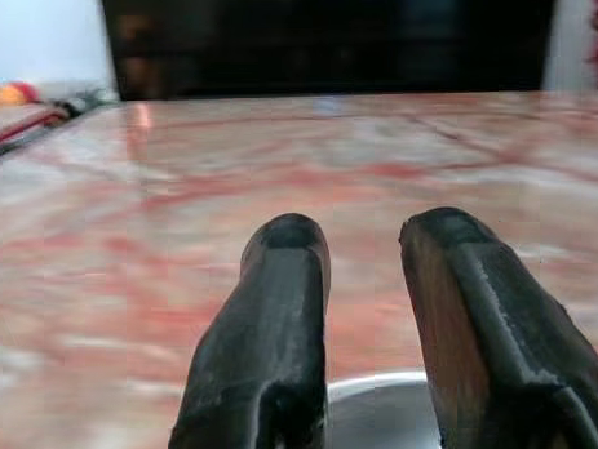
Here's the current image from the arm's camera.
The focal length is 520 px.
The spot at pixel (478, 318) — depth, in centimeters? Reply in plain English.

Looking through the camera, the spot at pixel (478, 318) is about 6.5 centimeters away.

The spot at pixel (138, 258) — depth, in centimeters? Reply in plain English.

Looking through the camera, the spot at pixel (138, 258) is about 36.3 centimeters away.

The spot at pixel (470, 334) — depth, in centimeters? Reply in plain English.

Looking through the camera, the spot at pixel (470, 334) is about 6.5 centimeters away.

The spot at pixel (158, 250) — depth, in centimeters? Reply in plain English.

Looking through the camera, the spot at pixel (158, 250) is about 37.2 centimeters away.

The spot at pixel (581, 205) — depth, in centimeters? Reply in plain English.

Looking through the camera, the spot at pixel (581, 205) is about 41.9 centimeters away.

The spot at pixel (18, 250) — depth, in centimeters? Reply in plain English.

Looking through the camera, the spot at pixel (18, 250) is about 38.7 centimeters away.

